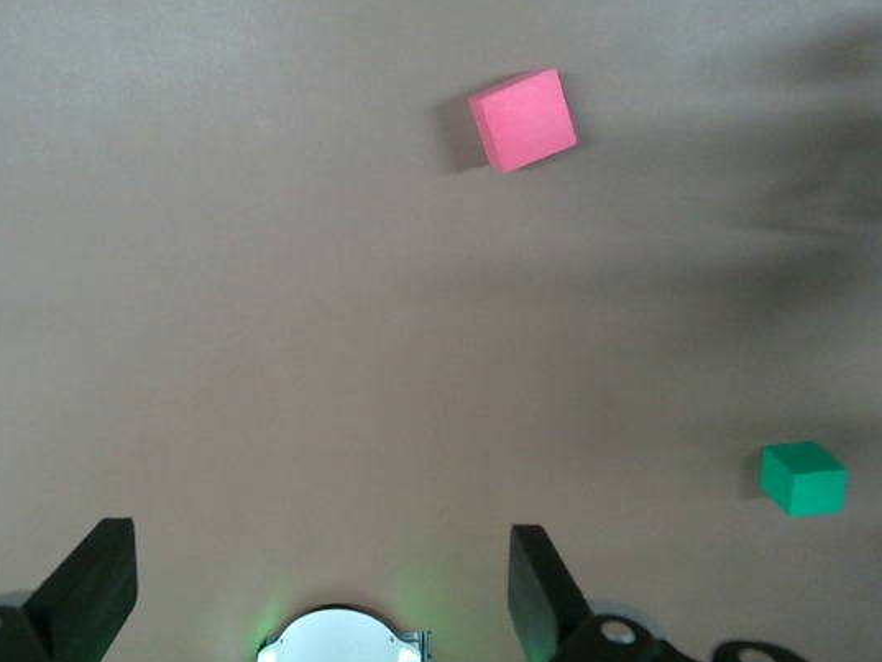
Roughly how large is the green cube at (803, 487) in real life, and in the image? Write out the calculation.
Physical span ≈ 7.2 cm
Endpoints: (803, 442), (803, 516)
Span in the image = 516 - 442 = 74 px
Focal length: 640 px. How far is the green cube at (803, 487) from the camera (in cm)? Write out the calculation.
Depth = focal length · physical span / span in the image = 640 · 7.2 / 74 = 62.3 cm
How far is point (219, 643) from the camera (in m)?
0.736
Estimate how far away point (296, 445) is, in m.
0.644
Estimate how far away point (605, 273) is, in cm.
57.8
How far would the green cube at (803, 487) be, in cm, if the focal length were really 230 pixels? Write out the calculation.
Depth = focal length · physical span / span in the image = 230 · 7.2 / 74 = 22.4 cm
